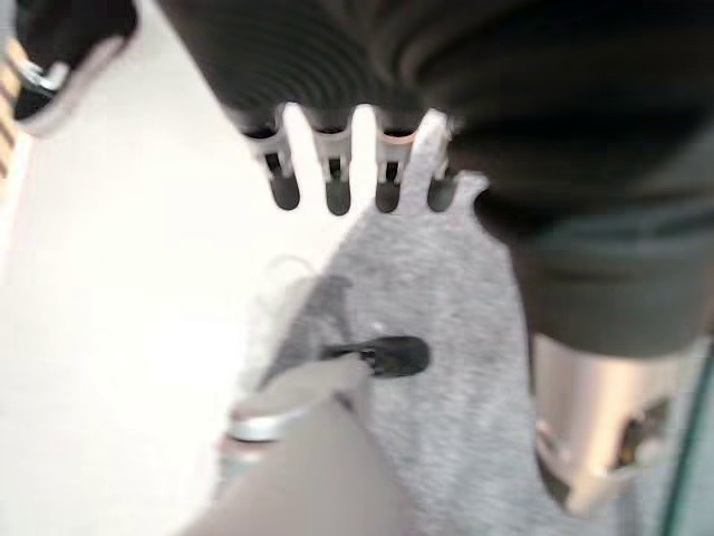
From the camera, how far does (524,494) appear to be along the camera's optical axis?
0.59 meters

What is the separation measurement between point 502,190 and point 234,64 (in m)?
0.05

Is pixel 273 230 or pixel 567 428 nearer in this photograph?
pixel 567 428

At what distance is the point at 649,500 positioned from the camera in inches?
23.29

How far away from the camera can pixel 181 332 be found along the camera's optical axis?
25.11 inches

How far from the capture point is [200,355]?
2.074 ft

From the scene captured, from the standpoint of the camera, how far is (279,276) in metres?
0.64

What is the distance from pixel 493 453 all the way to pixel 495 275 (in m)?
0.31

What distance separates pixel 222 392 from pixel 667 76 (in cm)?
68.8

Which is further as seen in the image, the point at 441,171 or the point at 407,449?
the point at 407,449

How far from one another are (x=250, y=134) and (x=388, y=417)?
0.57 m

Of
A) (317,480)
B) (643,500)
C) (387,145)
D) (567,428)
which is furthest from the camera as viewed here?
(643,500)

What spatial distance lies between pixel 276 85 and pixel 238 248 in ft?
2.06

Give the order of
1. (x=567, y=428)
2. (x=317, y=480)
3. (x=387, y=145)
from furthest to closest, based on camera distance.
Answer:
1. (x=317, y=480)
2. (x=387, y=145)
3. (x=567, y=428)

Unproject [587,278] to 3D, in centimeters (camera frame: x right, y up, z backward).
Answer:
(2.9, 0.1, -4.6)

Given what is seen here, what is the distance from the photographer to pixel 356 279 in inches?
25.10

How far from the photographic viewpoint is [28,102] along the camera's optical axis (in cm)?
71.1

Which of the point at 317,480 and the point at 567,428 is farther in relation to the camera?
the point at 317,480

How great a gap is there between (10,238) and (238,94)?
0.89 m

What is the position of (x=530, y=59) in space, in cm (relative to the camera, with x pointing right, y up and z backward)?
(1.7, 2.5, -3.8)

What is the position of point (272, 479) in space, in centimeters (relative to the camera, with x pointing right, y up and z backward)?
(-4.7, -9.5, -17.5)

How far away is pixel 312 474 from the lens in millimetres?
190

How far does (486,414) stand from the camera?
0.60m
